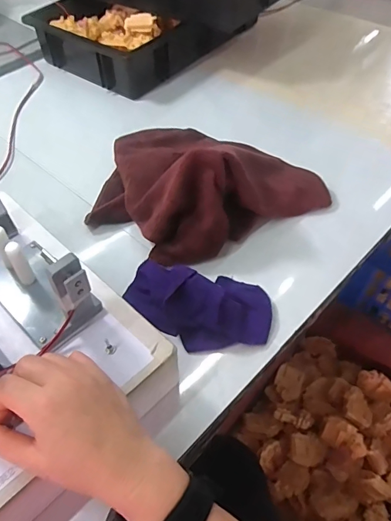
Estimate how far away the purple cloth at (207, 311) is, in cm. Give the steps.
Edges: (123, 293), (270, 332)
True size ≈ 16.6 cm
Size in the image = √((270 − 123)² + (332 − 293)²) = 152 px
Focal length ≈ 420 px
Distance = focal length × true size / size in the image = 420 × 16.6 / 152 = 45.9 cm
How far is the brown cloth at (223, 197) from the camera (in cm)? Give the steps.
Edges: (128, 134), (327, 208)
True size ≈ 28.4 cm
Size in the image = √((327 − 128)² + (208 − 134)²) = 212 px
Distance = focal length × true size / size in the image = 420 × 28.4 / 212 = 56.3 cm
